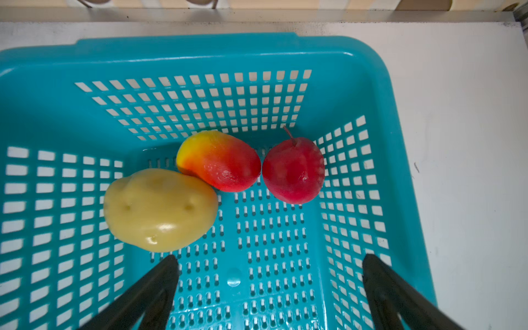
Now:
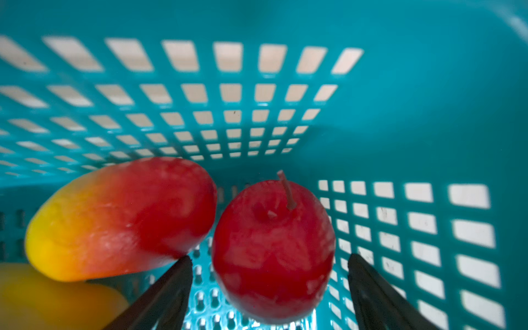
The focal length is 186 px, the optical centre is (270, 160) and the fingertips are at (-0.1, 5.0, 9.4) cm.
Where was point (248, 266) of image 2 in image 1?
[280, 172]
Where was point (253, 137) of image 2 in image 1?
[273, 113]
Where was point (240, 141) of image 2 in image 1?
[267, 116]
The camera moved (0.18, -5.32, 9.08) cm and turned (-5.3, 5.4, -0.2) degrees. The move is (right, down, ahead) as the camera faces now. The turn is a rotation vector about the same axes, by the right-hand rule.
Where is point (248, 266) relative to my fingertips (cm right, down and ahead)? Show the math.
Same point in image 1: (280, 172)
Lens distortion: small
With the camera's turn undone = (280, 172) rotated by (5.3, -5.4, 0.2) degrees = (262, 155)
Parallax in y = 155 − 266 = -111 px
Pixels from centre = 155 − 160 = -5 px
Depth = (focal length × move down − pixels from centre × move ahead) / parallax = (186 × (-5.32) − (-5) × 9.08) / (-111) = (-989.52 − (-45.4)) / (-111) = -944.12 / (-111) = 8.5 cm
Right of the camera ≈ -1.0 cm
Down from the camera ≈ 4.5 cm
From the fingertips = (right, down, depth) − fingertips = (-1.0, 4.5, 8.5) − (-0.1, 5.0, 9.4) = (-0.9, -0.5, -0.9) cm
Between the fingers? yes
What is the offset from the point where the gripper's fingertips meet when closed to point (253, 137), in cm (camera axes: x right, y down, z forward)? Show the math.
Same point in image 1: (273, 113)
Lens distortion: small, but non-square pixels can throw off triangulation
Depth by eye ≈ 9.3 cm
Right of the camera = (x − centre x) × depth / focal length = (253 − 270) × 9.3 / 186 = -0.9 cm
Down from the camera = (y − centre y) × depth / focal length = (137 − 160) × 9.3 / 186 = -1.2 cm
From the fingertips = (right, down, depth) − fingertips = (-0.9, -1.2, 9.3) − (-0.1, 5.0, 9.4) = (-0.8, -6.2, -0.1) cm
Between the fingers? no
